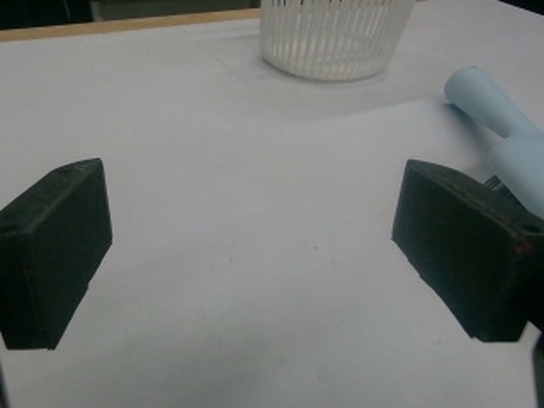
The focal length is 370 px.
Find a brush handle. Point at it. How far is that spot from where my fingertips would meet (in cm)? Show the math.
Where the fingertips would meet: pixel (252, 188), depth ≈ 10.8 cm
Brush handle: pixel (473, 92), depth ≈ 26.7 cm
Ahead = object depth - fingertip depth = 26.7 - 10.8 = 15.9 cm
Right of the fingertips ≈ 16.8 cm
Down from the fingertips ≈ -7.7 cm
Distance = sqrt(ahead^2 + right^2 + down^2) = sqrt(15.9^2 + 16.8^2 + (-7.7)^2) = 24.4 cm
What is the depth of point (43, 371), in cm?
12.7
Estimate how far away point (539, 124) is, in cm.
29.4
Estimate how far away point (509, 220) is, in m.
0.071
